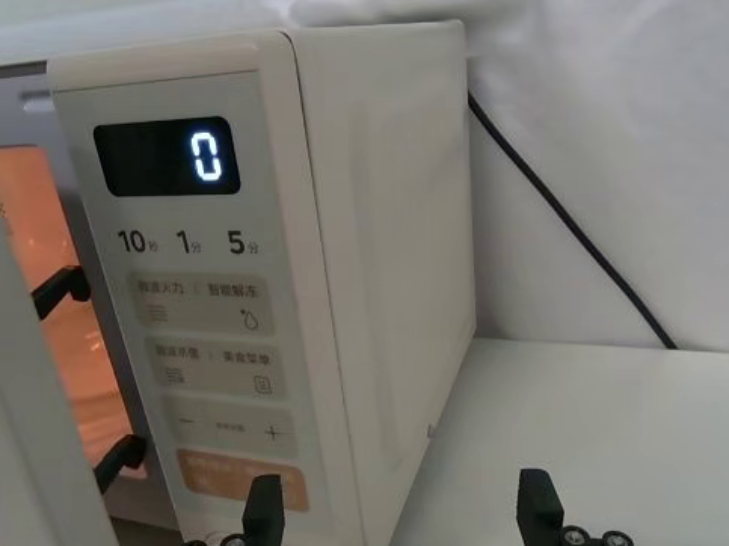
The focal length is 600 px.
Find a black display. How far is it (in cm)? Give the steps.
Pixel: (177, 157)
Edge pixels: (164, 121), (168, 195)
Size in the image = √((168 - 164)² + (195 - 121)²) = 74 px
True size ≈ 2.3 cm
Depth = focal length × true size / size in the image = 600 × 2.3 / 74 = 18.6 cm
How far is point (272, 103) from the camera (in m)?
0.17
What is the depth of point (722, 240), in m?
0.42
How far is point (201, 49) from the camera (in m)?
0.17
